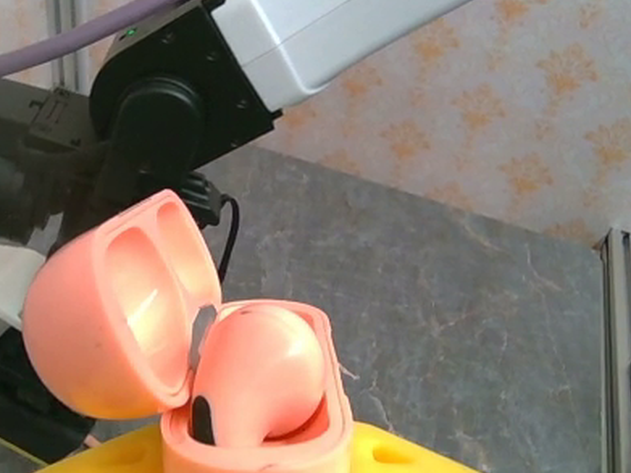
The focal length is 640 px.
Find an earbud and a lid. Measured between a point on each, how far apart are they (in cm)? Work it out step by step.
Earbud: at (259, 386), depth: about 6.8 cm
Lid: at (112, 305), depth: about 6.0 cm
Gap in the image plane: about 1.7 cm
Depth gap = 6.8 - 6.0 = 0.8 cm
Straight-line distance = sqrt(gap in the image plane^2 + depth gap^2) = sqrt(1.7^2 + 0.8^2) = 1.9 cm
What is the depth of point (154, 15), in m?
0.24
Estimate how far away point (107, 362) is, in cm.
6.0
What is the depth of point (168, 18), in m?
0.23
